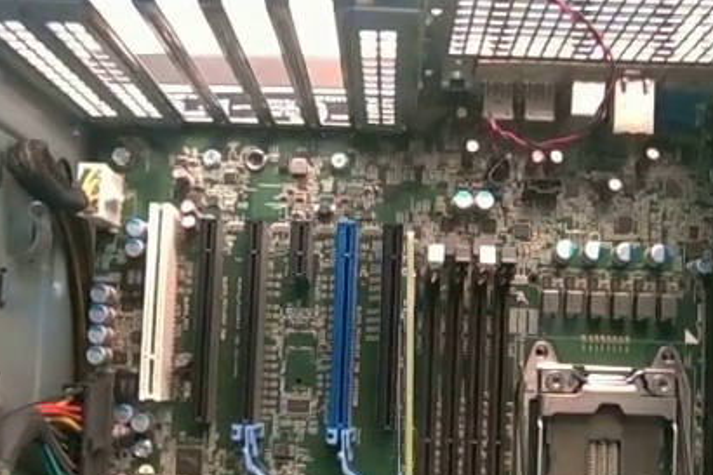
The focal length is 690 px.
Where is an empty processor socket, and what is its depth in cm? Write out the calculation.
Pixel: (599, 463)
Endpoints: (517, 459), (684, 464)
Apparent size = √((684 - 517)² + (464 - 459)²) = 167 px
Physical size ≈ 7.4 cm
Depth = focal length × physical size / apparent size = 690 × 7.4 / 167 = 30.6 cm
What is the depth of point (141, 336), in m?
0.308
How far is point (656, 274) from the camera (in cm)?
30.6
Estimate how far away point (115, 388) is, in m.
0.303
